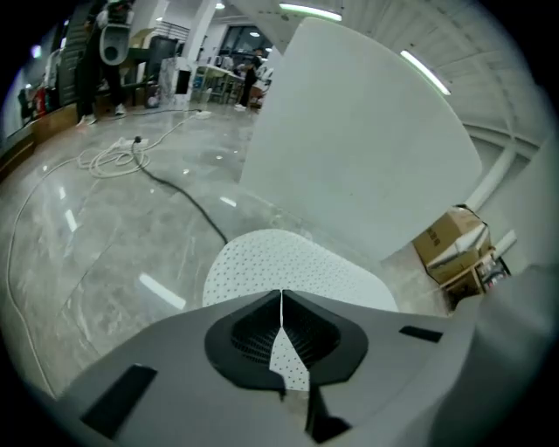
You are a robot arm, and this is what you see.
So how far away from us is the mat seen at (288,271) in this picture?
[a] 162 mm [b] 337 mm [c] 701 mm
[b]
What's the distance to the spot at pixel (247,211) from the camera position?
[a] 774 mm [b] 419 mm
[b]
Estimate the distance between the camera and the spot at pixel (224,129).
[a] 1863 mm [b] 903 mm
[b]
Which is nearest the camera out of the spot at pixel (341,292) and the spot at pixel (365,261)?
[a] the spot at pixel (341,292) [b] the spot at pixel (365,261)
[a]
